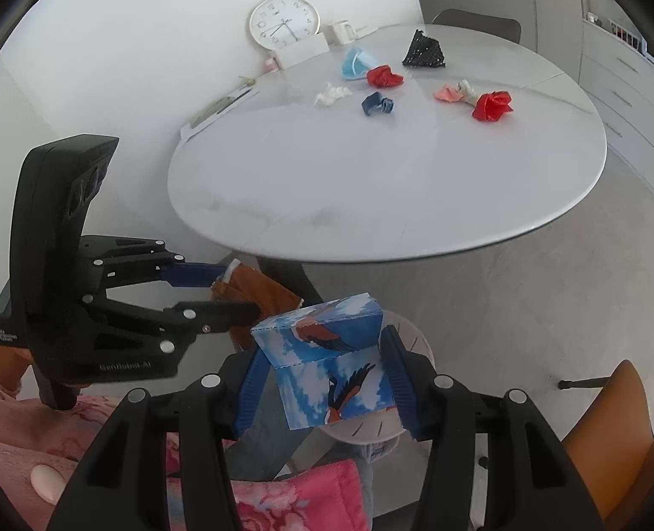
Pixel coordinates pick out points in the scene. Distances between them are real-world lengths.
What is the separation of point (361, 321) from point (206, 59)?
1.005 meters

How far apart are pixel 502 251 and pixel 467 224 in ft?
2.938

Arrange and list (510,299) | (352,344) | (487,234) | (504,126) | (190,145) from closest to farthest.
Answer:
(352,344), (487,234), (504,126), (190,145), (510,299)

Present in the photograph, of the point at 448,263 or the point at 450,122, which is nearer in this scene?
the point at 450,122

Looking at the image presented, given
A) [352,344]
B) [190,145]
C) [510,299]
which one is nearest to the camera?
[352,344]

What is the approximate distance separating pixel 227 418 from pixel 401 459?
0.977 meters

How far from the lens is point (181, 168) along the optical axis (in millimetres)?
520

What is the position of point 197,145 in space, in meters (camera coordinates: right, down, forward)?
(-0.326, -0.300, 0.548)

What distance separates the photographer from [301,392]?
10.6 cm

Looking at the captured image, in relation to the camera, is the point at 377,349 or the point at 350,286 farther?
the point at 350,286

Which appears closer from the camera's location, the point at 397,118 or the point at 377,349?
the point at 377,349

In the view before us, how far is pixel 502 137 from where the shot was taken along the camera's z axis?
29.1 cm

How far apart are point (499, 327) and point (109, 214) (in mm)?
1583

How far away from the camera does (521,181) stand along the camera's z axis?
24.9 centimetres

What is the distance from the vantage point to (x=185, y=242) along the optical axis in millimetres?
1102

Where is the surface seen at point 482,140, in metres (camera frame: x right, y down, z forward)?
(0.226, -0.183, 0.298)

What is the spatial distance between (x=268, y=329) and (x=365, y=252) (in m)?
0.186

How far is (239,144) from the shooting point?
46.7 centimetres

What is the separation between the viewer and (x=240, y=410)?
69 millimetres

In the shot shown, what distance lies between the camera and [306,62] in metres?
0.674

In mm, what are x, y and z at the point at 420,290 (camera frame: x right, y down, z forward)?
(367, 96, 973)

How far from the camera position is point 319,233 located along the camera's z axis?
29.9 cm

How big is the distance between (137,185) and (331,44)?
36.49 inches
